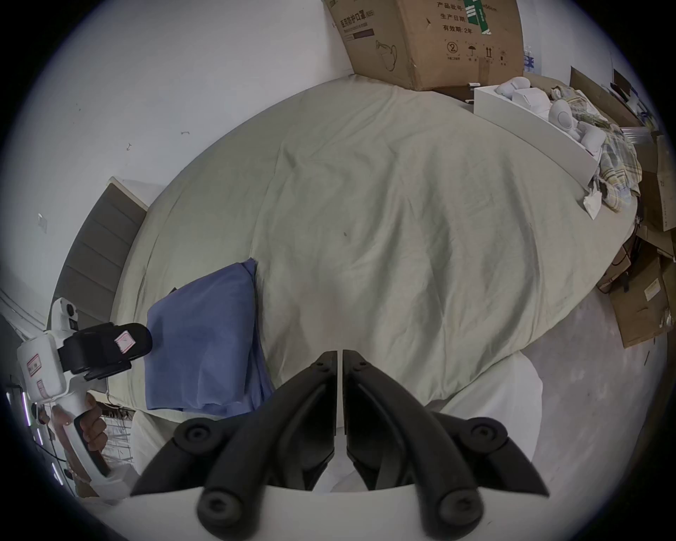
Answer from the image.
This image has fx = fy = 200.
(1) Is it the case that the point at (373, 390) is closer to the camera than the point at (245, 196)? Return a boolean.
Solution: True
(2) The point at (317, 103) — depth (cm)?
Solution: Approx. 51.2 cm
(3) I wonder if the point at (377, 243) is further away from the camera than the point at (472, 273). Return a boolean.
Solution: True
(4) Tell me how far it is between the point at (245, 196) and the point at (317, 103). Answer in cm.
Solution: Approx. 46.0 cm
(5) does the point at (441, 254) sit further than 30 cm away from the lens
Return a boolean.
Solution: False
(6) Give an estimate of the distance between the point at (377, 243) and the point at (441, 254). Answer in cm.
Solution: Approx. 6.7 cm
